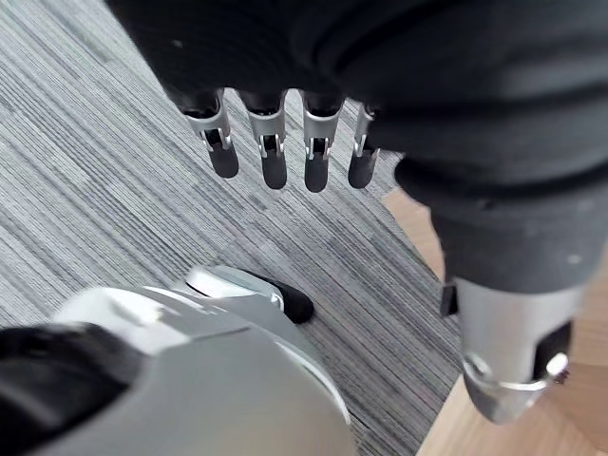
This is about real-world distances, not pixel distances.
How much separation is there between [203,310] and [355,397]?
527 millimetres

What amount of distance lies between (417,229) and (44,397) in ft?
1.991

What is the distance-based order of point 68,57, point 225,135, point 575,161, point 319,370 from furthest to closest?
point 68,57
point 319,370
point 225,135
point 575,161

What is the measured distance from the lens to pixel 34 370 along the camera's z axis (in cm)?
8.7

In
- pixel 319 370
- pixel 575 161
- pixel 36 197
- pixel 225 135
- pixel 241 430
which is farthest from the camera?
pixel 36 197

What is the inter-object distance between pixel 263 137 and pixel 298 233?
48.3cm

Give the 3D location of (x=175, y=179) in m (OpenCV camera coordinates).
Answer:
(-0.279, -0.116, 0.587)

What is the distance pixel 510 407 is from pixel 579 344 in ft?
1.740

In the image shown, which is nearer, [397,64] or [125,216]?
[397,64]

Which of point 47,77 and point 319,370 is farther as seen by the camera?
point 47,77

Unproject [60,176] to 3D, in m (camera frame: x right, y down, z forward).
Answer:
(-0.464, -0.110, 0.529)

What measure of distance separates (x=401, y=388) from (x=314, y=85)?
685mm

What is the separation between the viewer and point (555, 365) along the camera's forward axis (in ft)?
0.198

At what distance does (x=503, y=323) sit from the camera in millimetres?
61

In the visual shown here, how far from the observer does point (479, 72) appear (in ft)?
0.116

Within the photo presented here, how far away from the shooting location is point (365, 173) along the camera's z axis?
15.5 cm

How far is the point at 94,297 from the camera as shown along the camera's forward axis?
149 mm

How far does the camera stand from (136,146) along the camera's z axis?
0.580 metres

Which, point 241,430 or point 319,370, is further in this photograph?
point 319,370

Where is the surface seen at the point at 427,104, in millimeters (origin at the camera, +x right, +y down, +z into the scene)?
(17, -20, 43)

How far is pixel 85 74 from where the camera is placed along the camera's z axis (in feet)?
1.916

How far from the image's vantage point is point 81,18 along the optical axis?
0.610 metres

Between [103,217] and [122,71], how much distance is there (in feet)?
1.049
